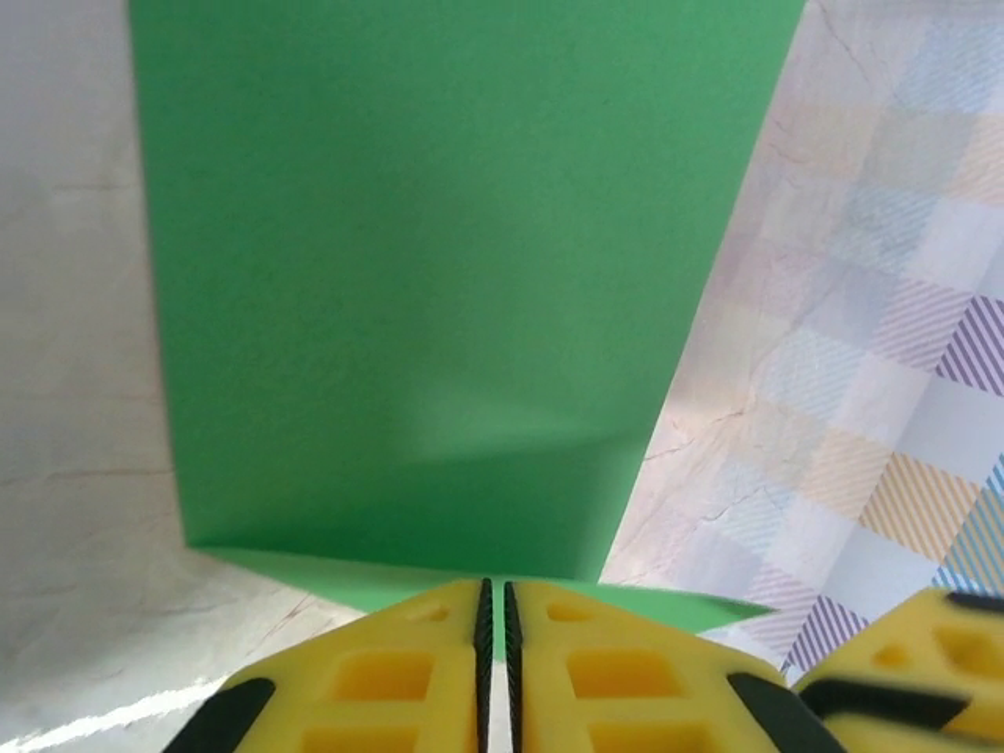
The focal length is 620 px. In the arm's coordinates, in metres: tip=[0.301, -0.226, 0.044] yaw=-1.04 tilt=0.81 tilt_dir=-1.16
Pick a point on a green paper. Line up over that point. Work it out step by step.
Green paper: pixel (436, 218)
Where the gripper would land: (391, 527)
Offset right in the image ≈ 0.013 m
Offset up in the image ≈ 0.052 m
Image right, in the arm's axes = (cos(yaw), sin(yaw)) = (cos(-1.04), sin(-1.04)) = (0.506, -0.862)
Image up, in the arm's axes = (-sin(yaw), cos(yaw)) = (0.862, 0.506)
Move = offset right × image right + offset up × image up = 0.013 × (0.506, -0.862) + 0.052 × (0.862, 0.506) = (0.051, 0.015) m
Target = tip + move = (0.301, -0.226) + (0.051, 0.015) = (0.352, -0.211) m
Length of the move = √(0.051² + 0.015²) = 0.053 m
Already lined up (within 0.02 m)? 0.053 ≥ 0.02, so no
